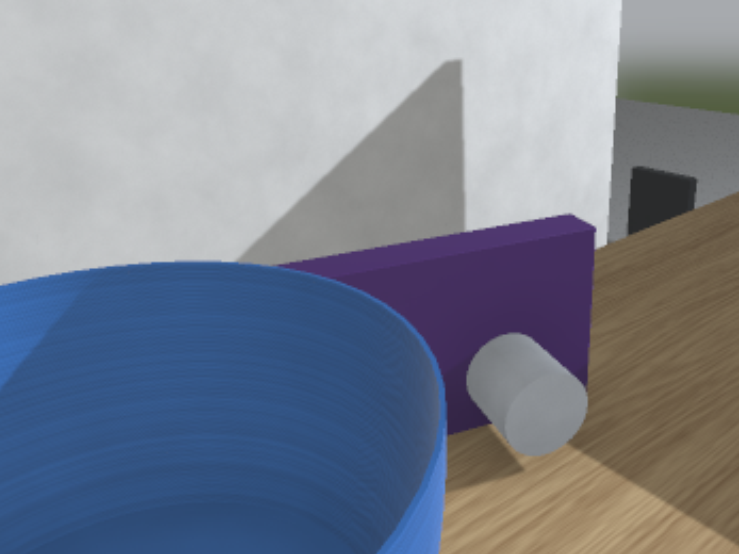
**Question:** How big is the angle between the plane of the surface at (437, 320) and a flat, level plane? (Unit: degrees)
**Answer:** Approximately 90°

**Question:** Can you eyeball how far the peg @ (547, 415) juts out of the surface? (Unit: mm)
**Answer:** Approximately 45 millimeters

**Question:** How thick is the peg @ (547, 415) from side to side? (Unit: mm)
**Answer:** Approximately 47 millimeters

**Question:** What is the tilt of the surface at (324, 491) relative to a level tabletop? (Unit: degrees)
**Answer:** Approximately 78°

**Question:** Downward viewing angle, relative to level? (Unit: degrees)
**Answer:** Approximately 23°

